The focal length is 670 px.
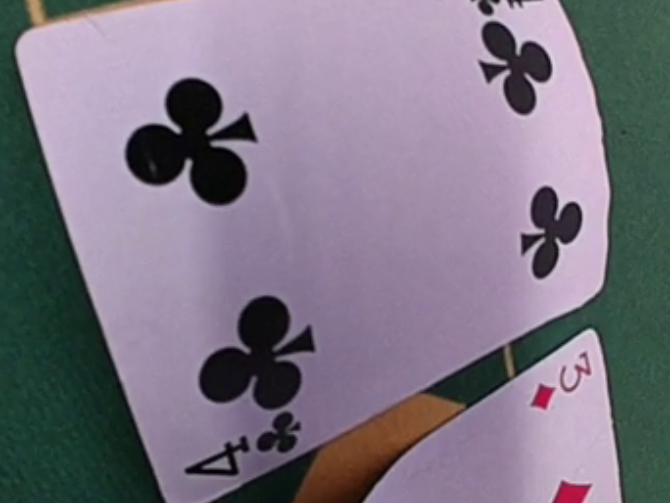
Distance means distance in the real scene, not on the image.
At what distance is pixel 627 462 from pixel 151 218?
111mm

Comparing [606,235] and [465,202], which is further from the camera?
[606,235]

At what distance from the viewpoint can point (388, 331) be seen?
91mm

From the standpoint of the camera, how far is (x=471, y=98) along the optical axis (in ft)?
0.315

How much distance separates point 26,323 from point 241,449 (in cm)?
3.1

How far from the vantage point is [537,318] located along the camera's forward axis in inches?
4.23

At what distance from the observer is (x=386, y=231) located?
0.090 m

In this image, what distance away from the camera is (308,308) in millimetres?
84

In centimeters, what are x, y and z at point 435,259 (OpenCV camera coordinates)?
(1.4, 0.1, 9.5)

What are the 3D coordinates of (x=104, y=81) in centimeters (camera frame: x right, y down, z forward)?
(-2.5, -1.9, 7.0)

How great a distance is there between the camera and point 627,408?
126mm

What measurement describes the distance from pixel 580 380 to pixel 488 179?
0.146 feet

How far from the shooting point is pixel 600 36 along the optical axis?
0.376 ft

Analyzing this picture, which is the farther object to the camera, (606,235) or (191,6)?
(606,235)

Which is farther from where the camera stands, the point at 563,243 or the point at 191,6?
the point at 563,243

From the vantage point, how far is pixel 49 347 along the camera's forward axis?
0.228 ft

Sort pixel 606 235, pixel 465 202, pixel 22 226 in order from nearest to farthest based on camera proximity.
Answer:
1. pixel 22 226
2. pixel 465 202
3. pixel 606 235

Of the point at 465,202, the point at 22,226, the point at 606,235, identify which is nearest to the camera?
the point at 22,226

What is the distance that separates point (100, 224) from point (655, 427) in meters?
0.122

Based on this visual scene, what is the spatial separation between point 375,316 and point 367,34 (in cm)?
3.8

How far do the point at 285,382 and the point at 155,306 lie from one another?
20 millimetres

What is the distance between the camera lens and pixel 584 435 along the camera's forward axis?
0.119m

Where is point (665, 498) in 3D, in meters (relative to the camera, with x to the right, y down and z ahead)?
(0.080, 0.058, 0.140)
